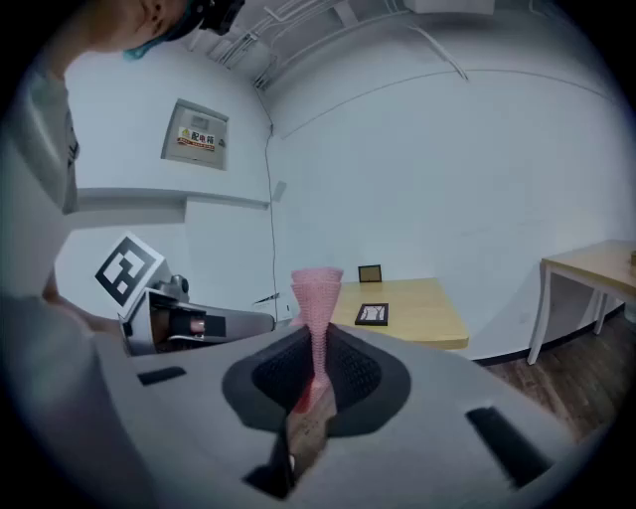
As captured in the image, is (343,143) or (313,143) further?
(313,143)

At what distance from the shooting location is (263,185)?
3.916ft

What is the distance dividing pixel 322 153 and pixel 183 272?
1278mm

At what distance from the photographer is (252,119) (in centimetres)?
111.4

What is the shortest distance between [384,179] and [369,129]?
0.395 m

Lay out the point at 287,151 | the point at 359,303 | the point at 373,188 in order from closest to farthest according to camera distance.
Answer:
the point at 359,303 < the point at 373,188 < the point at 287,151

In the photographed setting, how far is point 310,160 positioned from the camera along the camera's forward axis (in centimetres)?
111.7

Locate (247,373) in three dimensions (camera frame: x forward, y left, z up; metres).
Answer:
(0.045, 0.027, -0.047)

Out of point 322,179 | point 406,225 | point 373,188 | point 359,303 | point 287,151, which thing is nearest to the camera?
point 359,303

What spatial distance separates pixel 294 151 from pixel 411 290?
1395 millimetres

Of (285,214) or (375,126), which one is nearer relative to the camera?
(375,126)

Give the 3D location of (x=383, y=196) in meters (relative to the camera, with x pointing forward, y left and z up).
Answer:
(0.859, -0.398, 0.345)

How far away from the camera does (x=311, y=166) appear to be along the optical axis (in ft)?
3.663

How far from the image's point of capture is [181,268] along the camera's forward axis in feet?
2.344

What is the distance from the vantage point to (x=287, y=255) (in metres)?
1.325

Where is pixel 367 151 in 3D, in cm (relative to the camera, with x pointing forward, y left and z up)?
(87.0, -32.3, 67.2)

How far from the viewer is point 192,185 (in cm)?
71.8

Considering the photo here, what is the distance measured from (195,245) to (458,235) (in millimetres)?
1535

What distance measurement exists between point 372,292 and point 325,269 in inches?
28.63

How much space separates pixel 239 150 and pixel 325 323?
1.434m

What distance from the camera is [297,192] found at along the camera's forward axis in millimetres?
1211

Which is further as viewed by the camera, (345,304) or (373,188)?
(373,188)

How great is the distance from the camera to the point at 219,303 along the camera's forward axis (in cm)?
84.6
